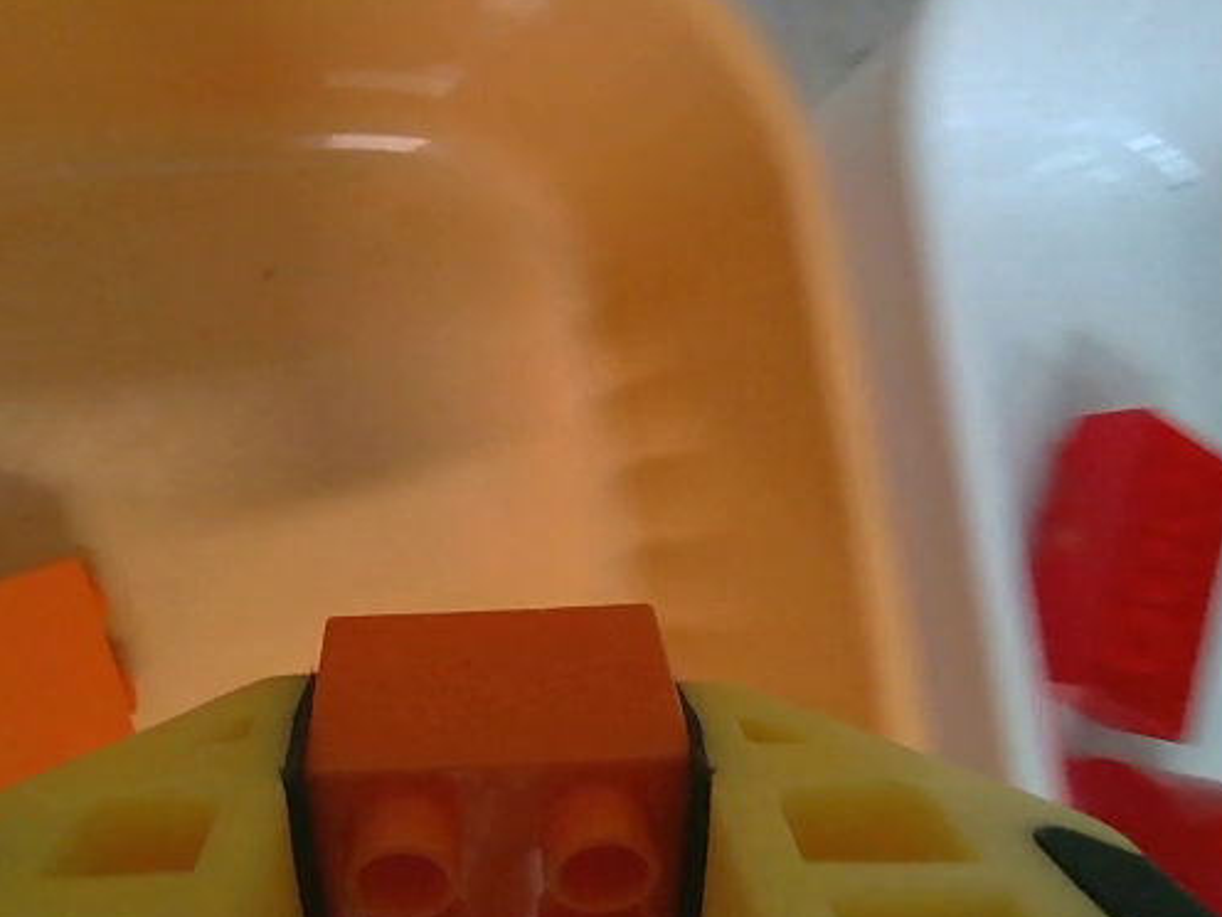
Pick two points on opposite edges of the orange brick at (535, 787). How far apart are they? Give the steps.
True size ≈ 3.0 cm
Edge pixels: (301, 787), (688, 787)
Apparent size = 688 - 301 = 387 px
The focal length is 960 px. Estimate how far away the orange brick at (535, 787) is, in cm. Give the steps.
Distance from the camera = focal length · true size / apparent size = 960 · 3.0 / 387 = 7.4 cm
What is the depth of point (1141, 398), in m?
0.238
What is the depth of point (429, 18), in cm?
15.5
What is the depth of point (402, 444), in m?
0.179
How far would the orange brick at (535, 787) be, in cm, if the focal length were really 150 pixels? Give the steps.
Distance from the camera = focal length · true size / apparent size = 150 · 3.0 / 387 = 1.2 cm
